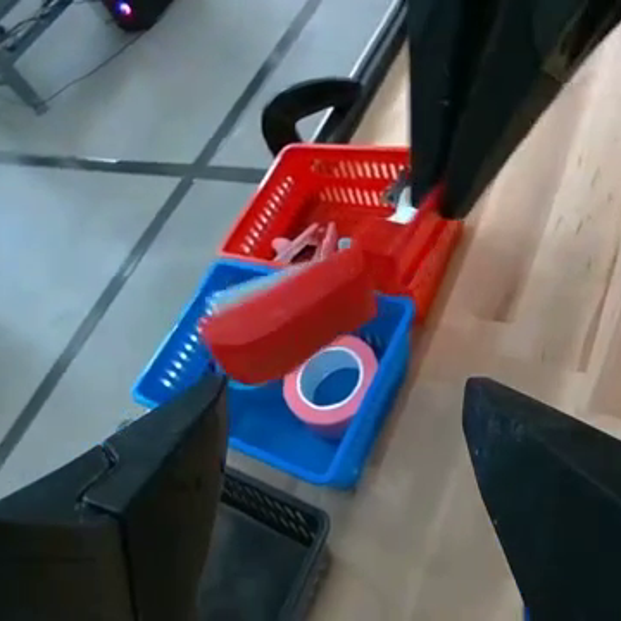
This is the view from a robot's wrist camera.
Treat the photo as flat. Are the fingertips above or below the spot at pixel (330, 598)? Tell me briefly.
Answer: In the photo, the fingertips are above the spot at pixel (330, 598).
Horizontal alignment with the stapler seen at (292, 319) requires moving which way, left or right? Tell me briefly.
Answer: I'd say left.
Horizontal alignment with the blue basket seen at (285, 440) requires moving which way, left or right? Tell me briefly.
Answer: I'd say left.
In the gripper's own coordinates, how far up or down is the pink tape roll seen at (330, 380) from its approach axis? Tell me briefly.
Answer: It's 10.8 centimetres down in the gripper's frame.
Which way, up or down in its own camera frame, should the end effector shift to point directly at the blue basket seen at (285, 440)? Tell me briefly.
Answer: Down in the wrist-cam view.
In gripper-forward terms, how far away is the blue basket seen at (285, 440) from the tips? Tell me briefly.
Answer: Close to 20.7 centimetres.
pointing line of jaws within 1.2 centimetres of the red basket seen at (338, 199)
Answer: nope
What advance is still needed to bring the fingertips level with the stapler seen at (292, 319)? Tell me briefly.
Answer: 1.1 centimetres in the pointing direction.
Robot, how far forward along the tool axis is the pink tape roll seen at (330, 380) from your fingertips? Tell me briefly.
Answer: 23.1 centimetres ahead.
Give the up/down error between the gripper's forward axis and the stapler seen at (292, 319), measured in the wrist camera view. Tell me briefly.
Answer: 1.6 centimetres up.
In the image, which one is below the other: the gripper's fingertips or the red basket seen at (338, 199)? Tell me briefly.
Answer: In the image, the gripper's fingertips are below the red basket seen at (338, 199).
